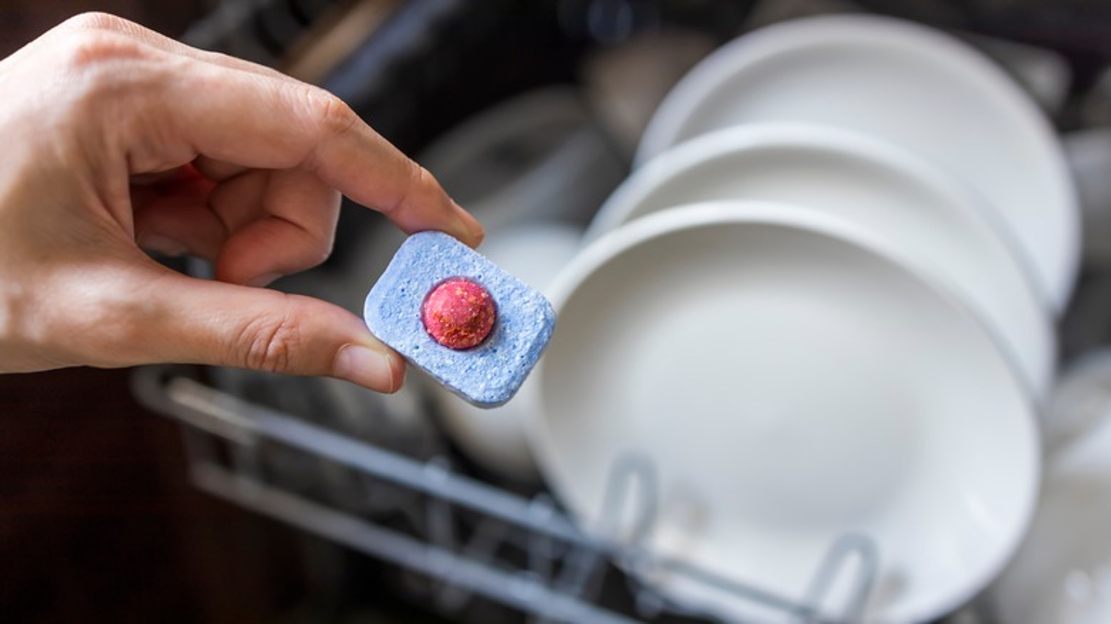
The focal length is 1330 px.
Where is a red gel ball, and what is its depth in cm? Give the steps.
Location: (459, 314)
Endpoints: (420, 309), (496, 316)
Apparent size = sqrt((496 - 420)^2 + (316 - 309)^2) = 76 px
Actual size: about 1.6 cm
Depth = focal length * actual size / apparent size = 1330 * 1.6 / 76 = 28.0 cm
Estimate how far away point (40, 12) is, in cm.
31.7
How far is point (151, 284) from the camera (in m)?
0.295
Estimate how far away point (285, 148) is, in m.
0.297
